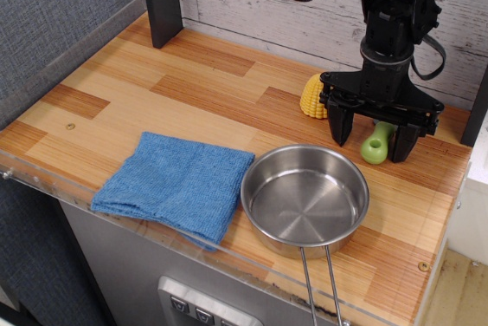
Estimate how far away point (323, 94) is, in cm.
45.5
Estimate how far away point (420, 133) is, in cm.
42.7
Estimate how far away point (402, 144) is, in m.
0.442
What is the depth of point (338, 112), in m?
0.447
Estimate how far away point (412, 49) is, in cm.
39.2
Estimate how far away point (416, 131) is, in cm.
42.4
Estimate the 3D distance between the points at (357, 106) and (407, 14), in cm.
10.2
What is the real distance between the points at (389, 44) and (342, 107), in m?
0.082
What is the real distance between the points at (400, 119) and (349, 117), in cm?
5.4
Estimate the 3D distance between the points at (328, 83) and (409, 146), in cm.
8.6
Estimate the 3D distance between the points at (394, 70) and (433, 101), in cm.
4.9
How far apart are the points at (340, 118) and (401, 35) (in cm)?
10.4
